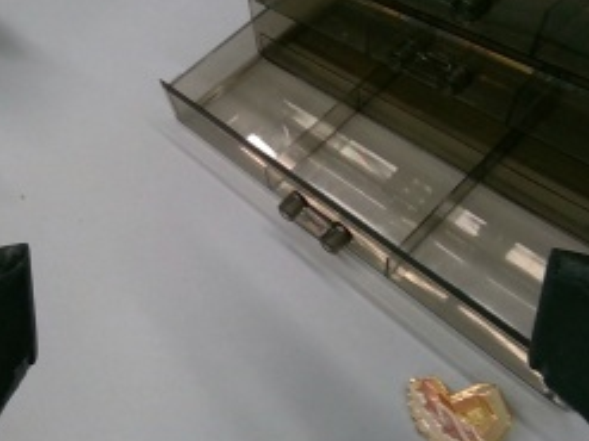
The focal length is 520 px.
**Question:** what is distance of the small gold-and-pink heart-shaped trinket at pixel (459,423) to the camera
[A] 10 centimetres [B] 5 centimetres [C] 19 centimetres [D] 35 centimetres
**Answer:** [C]

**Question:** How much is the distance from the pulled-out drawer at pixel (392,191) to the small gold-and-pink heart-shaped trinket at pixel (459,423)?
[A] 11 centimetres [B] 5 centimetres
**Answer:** [A]

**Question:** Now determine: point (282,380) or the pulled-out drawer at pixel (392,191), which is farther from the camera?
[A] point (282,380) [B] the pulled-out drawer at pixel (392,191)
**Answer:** [B]

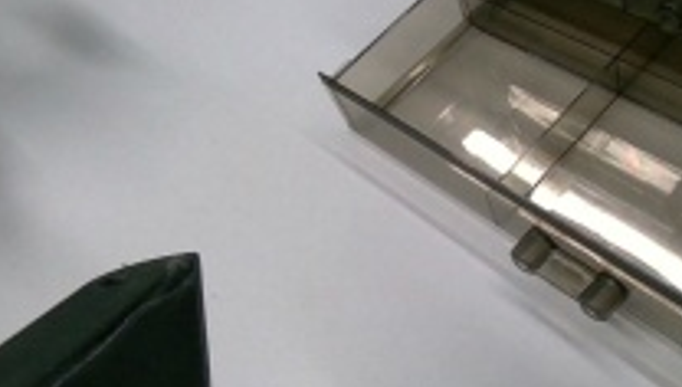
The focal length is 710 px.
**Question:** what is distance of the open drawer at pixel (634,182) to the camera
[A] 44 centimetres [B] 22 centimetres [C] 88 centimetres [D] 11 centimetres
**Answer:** [B]

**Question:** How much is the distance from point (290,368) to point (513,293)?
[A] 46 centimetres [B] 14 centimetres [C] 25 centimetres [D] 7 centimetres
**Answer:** [D]

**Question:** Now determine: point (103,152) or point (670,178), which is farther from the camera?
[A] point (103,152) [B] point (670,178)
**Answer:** [A]

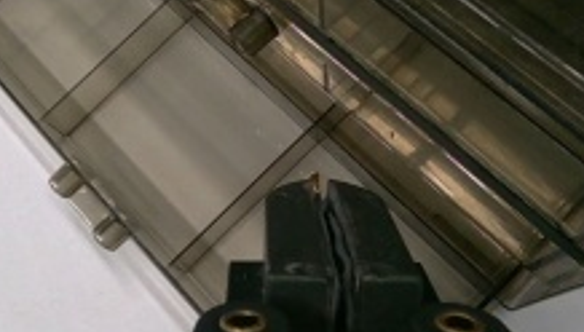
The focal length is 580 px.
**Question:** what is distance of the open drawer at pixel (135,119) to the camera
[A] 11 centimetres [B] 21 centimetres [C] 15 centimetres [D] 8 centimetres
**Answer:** [B]

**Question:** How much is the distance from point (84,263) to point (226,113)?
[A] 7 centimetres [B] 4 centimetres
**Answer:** [A]

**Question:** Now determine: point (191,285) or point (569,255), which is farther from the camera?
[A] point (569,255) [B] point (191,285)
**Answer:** [B]

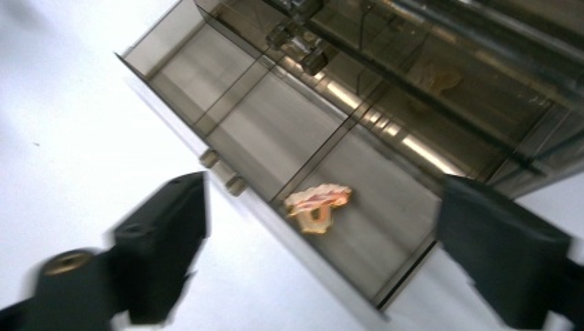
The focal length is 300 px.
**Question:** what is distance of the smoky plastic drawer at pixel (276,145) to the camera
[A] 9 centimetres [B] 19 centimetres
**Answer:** [B]

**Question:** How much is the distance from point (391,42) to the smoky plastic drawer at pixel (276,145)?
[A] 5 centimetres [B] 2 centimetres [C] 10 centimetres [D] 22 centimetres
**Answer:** [C]

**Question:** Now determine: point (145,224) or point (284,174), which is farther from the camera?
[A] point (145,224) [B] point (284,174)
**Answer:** [B]

